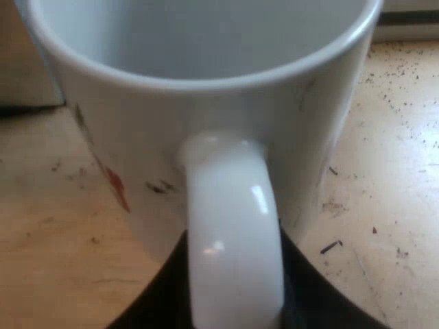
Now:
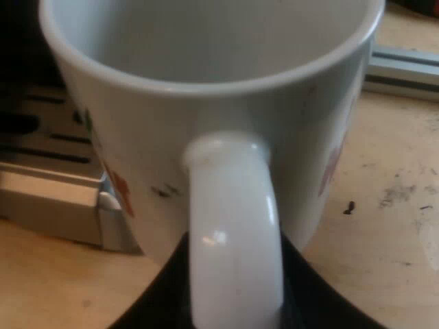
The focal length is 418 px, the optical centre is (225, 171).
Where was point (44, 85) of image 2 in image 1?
out of view
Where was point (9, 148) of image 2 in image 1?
out of view
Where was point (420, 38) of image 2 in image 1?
out of view
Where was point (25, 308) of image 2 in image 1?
out of view
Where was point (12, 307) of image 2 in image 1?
out of view
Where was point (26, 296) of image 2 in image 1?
out of view
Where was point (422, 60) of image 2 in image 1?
out of view
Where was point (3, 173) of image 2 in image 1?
out of view
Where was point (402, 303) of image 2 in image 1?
out of view
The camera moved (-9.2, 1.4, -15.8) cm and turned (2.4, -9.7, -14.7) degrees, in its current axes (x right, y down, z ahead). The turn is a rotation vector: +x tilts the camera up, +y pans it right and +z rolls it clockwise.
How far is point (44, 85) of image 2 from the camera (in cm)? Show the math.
Match in image 1: out of view, so can't triangulate
Depth by eye ≈ 31.4 cm
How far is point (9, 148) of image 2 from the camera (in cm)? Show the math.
Match in image 1: out of view, so can't triangulate
Depth by eye ≈ 27.7 cm
